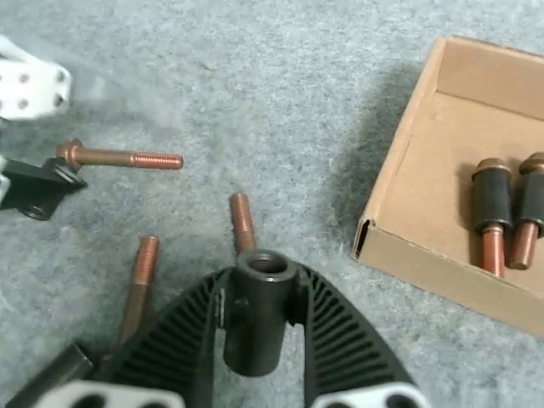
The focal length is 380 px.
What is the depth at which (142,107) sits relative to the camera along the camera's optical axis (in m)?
0.273

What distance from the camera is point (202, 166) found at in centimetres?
24.1

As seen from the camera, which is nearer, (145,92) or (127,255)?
(127,255)

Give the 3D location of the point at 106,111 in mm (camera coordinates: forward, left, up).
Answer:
(272, 124, 65)

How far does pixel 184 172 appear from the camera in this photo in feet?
0.782

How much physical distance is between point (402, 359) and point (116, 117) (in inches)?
9.19

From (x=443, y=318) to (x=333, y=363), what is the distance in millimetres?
119

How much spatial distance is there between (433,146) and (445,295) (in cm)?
10.3

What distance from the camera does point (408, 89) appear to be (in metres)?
0.282

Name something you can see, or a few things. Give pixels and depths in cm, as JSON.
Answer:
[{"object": "cardboard box", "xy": [399, 200], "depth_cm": 22.3}]

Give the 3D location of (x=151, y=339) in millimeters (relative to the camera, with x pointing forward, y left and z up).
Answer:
(89, 30, -31)

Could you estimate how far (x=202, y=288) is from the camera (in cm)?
11.1

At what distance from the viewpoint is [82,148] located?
9.40 inches

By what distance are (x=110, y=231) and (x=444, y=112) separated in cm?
22.7

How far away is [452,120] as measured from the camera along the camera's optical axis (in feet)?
0.854

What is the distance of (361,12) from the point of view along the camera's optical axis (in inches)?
13.43

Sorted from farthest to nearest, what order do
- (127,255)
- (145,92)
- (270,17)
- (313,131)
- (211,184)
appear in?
(270,17)
(145,92)
(313,131)
(211,184)
(127,255)
